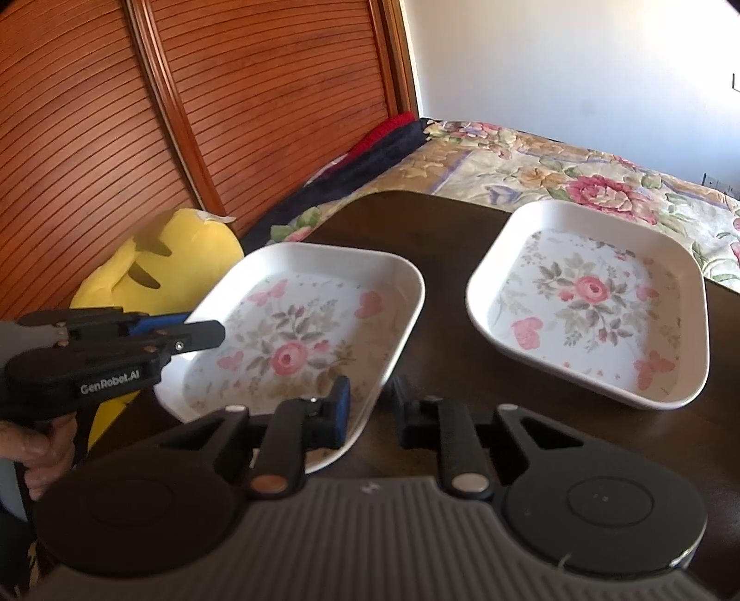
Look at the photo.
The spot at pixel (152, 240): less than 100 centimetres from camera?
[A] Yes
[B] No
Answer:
A
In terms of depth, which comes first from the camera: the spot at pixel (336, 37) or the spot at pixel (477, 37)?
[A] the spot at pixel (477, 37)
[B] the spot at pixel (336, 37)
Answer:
B
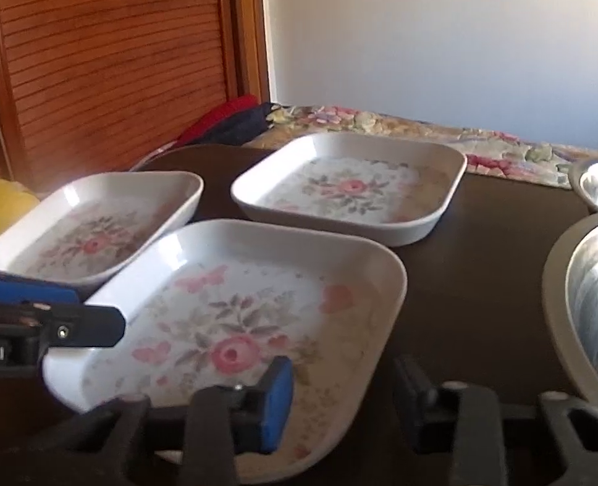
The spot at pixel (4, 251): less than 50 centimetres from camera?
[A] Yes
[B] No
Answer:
A
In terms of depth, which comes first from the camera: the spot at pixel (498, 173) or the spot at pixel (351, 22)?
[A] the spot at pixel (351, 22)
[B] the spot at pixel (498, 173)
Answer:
B
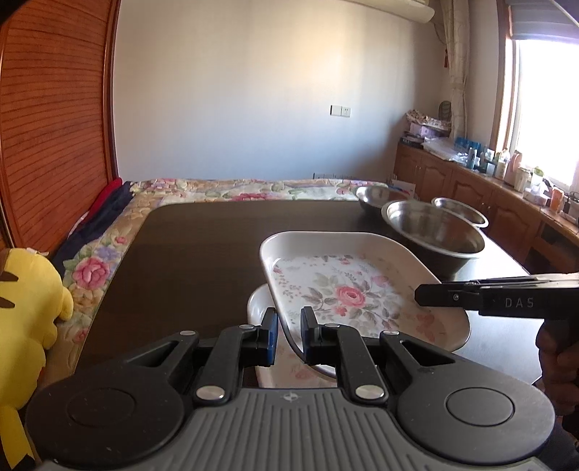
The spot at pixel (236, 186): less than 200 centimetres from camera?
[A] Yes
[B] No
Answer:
A
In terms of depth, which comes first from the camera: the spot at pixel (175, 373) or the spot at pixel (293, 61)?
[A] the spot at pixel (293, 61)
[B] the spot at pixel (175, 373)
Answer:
B
